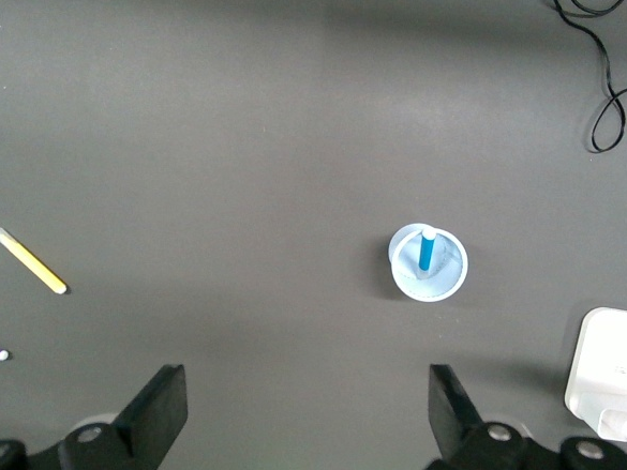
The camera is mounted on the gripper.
So how far away from us is the surface at (69,354) in this picture? Measure in millimeters. Just the number. Answer: 651
Tell me the distance between the camera and the surface at (481,73). Measure in millimeters. Just the number. Answer: 550
Point to a blue marker. Answer: (424,252)
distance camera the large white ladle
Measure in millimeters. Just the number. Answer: Can't see any large white ladle
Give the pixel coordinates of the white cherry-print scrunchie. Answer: No white cherry-print scrunchie visible
